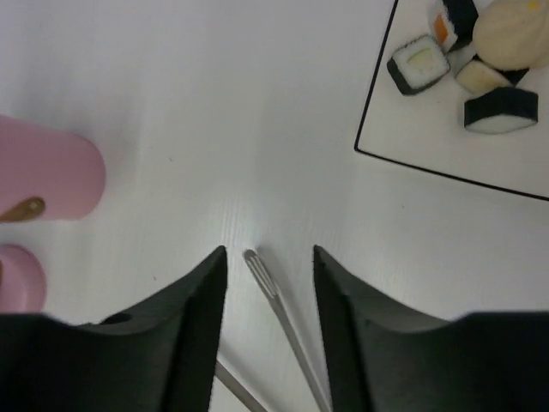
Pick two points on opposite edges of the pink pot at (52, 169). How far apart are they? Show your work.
Real size ≈ 9.4 cm
Edge pixels: (52, 130), (52, 219)
Size in the image = 219 - 130 = 89 px
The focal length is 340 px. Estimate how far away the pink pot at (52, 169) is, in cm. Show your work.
Distance from the camera = focal length · real size / size in the image = 340 · 9.4 / 89 = 35.9 cm
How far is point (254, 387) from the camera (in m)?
0.356
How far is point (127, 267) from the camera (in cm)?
39.3
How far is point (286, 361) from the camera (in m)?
0.349
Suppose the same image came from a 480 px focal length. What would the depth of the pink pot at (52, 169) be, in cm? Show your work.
Distance from the camera = focal length · real size / size in the image = 480 · 9.4 / 89 = 50.7 cm
